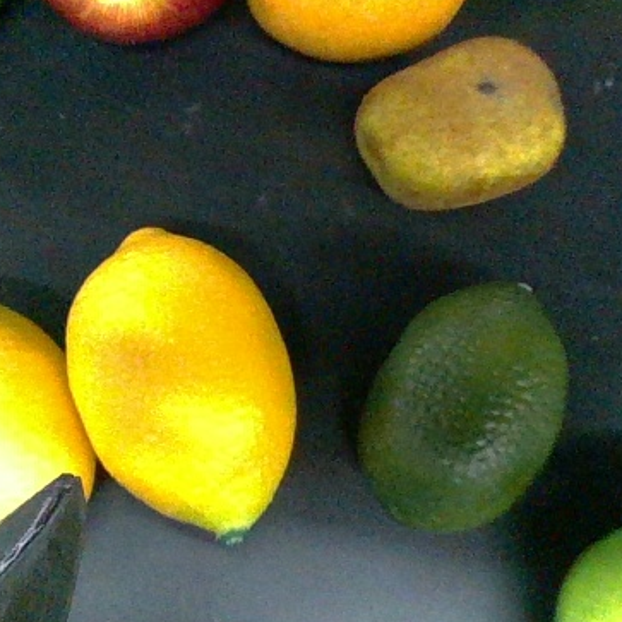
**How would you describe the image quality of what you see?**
Grainy, with strong colours

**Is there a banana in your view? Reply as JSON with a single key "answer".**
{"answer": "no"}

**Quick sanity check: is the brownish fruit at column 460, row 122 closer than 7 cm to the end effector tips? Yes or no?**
no

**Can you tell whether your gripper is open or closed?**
No, only one dark tip is visible at the edge, so I can't tell whether the gripper is open or closed.

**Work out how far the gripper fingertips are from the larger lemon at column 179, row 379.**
~9.9 cm

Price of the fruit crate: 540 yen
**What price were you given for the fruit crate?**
540 yen

